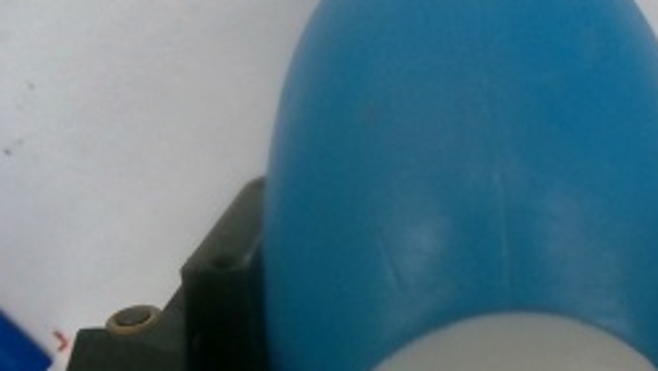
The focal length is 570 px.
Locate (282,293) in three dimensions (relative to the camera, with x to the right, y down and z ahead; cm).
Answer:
(-0.6, 1.5, 8.0)

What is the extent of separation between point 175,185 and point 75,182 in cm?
4.3

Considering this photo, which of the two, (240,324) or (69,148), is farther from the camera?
(69,148)

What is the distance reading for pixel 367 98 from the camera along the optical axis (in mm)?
80

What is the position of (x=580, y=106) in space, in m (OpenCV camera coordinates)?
(0.035, -0.011, 0.075)

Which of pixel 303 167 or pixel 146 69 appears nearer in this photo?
pixel 303 167

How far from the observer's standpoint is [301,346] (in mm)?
77

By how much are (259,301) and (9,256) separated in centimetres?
23.5

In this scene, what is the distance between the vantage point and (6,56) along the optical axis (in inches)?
9.63

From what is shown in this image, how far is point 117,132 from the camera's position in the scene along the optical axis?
0.249 metres

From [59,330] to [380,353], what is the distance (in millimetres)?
258

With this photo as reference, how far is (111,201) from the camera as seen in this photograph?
0.854 feet

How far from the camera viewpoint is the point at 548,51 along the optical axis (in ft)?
0.258

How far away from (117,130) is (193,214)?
1.82 inches

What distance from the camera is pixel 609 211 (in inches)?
2.77

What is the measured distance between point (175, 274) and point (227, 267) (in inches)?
7.82

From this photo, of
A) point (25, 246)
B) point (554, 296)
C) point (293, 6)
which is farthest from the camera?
point (25, 246)

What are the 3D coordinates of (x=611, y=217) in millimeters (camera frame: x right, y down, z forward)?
(37, 4, 70)

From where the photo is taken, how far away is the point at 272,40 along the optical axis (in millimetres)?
229

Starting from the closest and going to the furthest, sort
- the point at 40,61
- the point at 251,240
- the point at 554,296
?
the point at 554,296 → the point at 251,240 → the point at 40,61

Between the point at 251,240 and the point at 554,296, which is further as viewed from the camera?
the point at 251,240

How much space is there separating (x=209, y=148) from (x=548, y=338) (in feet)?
0.664

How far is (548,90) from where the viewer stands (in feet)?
0.248
